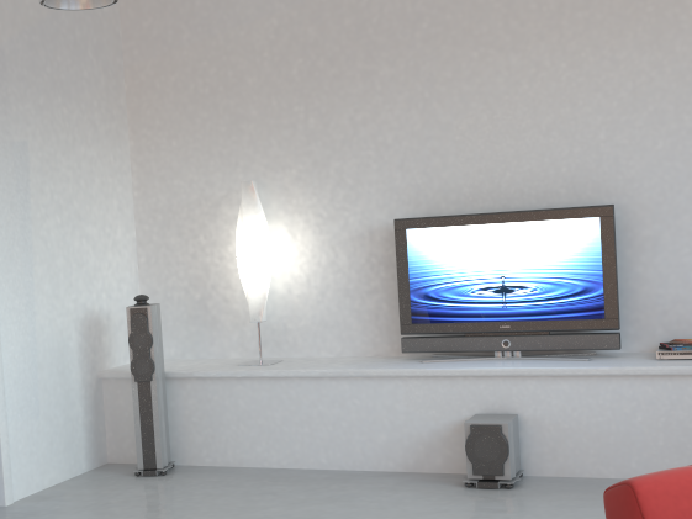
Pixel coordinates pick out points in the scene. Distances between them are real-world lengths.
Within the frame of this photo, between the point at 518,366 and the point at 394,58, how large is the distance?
2223mm

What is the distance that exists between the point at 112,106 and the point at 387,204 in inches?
84.2

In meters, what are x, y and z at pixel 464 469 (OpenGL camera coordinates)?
(0.71, -1.27, -6.66)

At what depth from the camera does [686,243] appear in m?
6.76

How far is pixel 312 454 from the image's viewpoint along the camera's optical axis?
22.9ft

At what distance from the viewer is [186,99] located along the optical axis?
783cm

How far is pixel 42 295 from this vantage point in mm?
6891

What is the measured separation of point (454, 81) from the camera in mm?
7181

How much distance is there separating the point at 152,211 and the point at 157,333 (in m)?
1.25

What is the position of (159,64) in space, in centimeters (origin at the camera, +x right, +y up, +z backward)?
(-135, 141, -789)

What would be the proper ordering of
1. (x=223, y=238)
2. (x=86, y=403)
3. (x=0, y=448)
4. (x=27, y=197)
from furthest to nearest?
(x=223, y=238) > (x=86, y=403) > (x=27, y=197) > (x=0, y=448)

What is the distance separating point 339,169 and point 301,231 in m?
0.51

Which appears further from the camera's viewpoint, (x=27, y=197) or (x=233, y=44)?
(x=233, y=44)

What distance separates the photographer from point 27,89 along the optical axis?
6.86 meters

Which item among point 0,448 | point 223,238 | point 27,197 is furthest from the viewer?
point 223,238

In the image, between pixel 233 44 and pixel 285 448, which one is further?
pixel 233 44

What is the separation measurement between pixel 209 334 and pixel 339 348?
101 cm

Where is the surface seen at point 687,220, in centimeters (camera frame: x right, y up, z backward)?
(204, 23, -675)

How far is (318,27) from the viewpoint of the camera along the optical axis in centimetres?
747

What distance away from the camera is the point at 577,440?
253 inches

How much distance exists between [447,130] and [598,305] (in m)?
1.50

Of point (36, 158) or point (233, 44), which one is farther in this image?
point (233, 44)

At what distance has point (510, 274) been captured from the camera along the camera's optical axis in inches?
271
